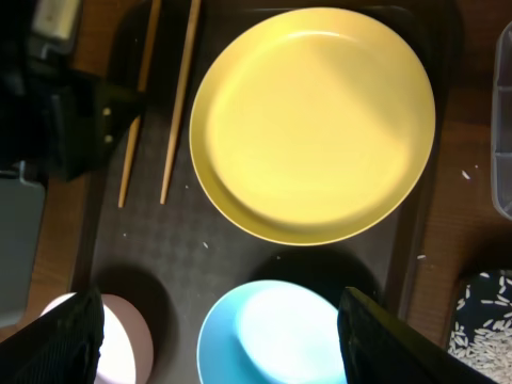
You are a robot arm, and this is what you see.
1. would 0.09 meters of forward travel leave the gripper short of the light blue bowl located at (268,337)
Yep
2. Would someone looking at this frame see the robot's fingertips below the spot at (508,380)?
Nope
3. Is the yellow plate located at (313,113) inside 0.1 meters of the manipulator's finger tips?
Nope
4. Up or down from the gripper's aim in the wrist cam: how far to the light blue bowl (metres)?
Down: 0.155 meters
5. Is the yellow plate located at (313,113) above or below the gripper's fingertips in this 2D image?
Above
